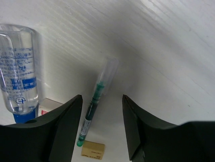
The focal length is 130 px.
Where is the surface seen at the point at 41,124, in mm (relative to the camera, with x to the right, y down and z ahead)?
(-34, 21, 67)

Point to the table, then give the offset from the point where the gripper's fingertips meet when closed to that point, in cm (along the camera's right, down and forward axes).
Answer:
(168,50), offset (6.2, -4.6, -3.0)

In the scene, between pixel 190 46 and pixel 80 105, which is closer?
pixel 190 46

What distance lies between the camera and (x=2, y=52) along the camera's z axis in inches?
4.44

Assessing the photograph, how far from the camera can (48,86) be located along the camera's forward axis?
152 millimetres

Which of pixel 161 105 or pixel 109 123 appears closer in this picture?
pixel 161 105

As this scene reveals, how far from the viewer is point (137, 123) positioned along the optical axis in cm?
7.6

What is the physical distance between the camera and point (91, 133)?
0.185 m

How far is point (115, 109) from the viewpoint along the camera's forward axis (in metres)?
0.160

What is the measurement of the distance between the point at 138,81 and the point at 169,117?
0.064m

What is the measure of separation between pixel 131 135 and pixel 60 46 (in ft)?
0.332

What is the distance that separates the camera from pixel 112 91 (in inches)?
5.79

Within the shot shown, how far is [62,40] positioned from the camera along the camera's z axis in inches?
4.87

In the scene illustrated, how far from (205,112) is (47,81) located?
184 mm

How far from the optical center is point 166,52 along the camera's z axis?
12.1 cm

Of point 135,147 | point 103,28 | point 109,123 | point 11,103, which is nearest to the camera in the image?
point 135,147

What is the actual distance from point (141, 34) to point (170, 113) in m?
0.099

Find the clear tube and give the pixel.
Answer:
(18, 77)

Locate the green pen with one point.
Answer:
(95, 105)

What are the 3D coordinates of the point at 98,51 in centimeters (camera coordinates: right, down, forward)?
(-0.9, -3.0, 12.6)
